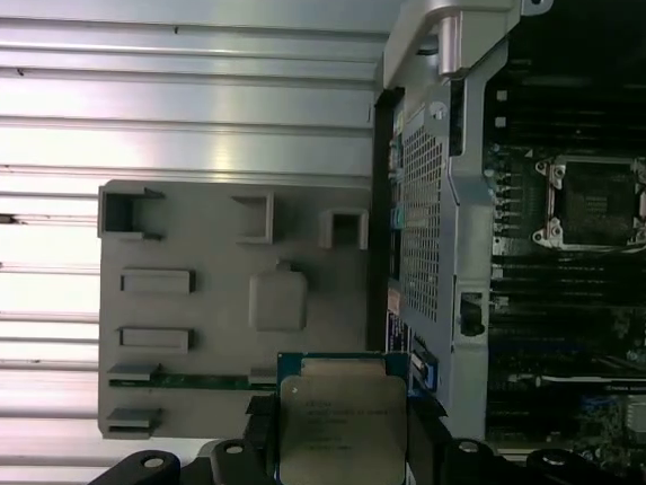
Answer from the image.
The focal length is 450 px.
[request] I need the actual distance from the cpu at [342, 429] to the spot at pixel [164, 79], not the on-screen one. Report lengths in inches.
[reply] 12.6 inches
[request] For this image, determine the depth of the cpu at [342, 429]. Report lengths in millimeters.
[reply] 145 millimeters
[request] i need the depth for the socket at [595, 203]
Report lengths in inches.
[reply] 14.1 inches
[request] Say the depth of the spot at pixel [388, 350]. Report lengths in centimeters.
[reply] 35.5 centimeters
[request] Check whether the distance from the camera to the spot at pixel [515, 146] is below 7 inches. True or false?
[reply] false
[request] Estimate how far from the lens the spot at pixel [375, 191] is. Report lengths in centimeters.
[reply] 35.3 centimeters
